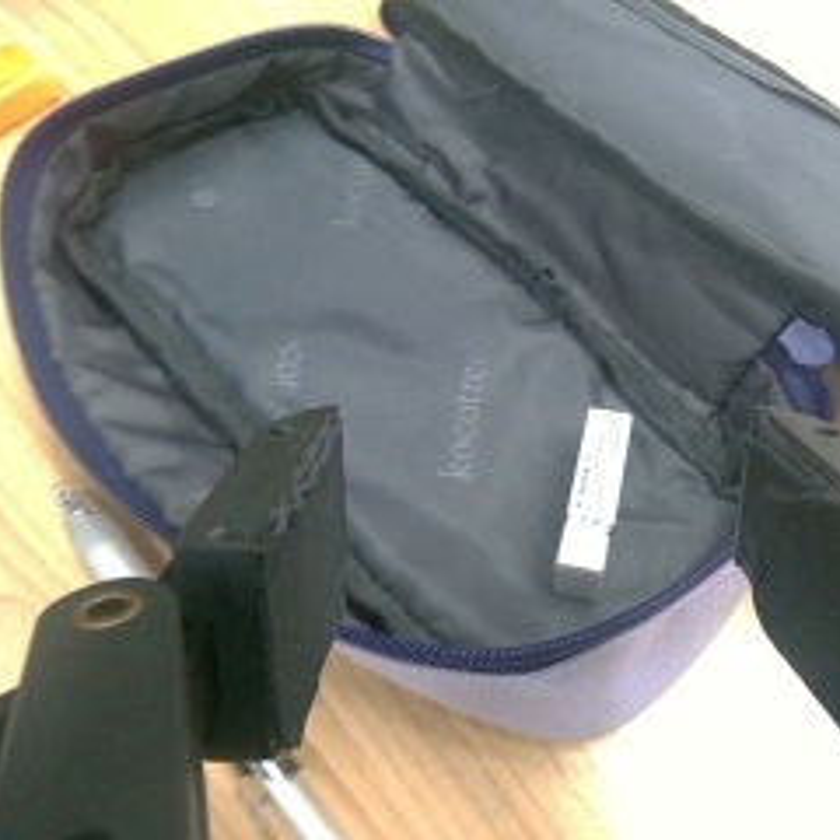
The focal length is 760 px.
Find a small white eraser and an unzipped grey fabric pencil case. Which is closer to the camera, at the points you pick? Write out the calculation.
Small white eraser: at (593, 502), depth ≈ 17.3 cm
Unzipped grey fabric pencil case: at (439, 351), depth ≈ 21.2 cm
Depths: 17.3 < 21.2
Closer: small white eraser
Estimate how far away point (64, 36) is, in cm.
28.5
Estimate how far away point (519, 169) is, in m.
0.232
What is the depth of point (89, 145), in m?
0.217
